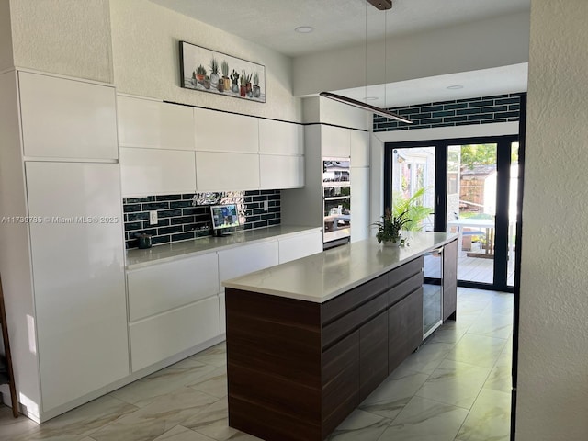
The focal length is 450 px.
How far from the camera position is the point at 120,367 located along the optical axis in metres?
3.21

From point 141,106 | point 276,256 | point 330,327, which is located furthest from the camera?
point 276,256

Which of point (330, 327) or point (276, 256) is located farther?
point (276, 256)

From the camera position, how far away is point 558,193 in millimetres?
1363

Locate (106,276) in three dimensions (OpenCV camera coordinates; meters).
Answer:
(-1.29, 0.38, 3.07)

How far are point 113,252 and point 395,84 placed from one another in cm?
328

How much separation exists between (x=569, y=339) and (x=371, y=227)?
5.15 meters

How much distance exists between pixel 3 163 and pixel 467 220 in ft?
17.4

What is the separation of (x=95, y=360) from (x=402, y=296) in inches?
87.7

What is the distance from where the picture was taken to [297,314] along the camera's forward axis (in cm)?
240

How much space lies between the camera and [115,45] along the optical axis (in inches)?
134

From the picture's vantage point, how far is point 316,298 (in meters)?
2.30

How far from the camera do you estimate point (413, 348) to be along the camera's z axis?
3.62 metres

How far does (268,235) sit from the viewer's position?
4.63m

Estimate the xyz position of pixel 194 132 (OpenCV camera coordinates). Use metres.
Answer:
(-0.90, -0.79, 4.00)

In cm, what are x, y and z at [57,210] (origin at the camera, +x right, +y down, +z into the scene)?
(-148, -6, 279)

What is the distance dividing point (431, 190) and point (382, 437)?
4251 mm

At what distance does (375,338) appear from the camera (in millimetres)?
2939

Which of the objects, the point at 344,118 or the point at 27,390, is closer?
the point at 27,390

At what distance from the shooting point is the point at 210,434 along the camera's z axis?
2.68 m

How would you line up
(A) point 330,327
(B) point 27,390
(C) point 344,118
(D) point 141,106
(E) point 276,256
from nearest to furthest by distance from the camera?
(A) point 330,327 < (B) point 27,390 < (D) point 141,106 < (E) point 276,256 < (C) point 344,118

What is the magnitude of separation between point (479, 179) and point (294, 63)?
2.83 meters

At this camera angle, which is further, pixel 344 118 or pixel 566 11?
pixel 344 118
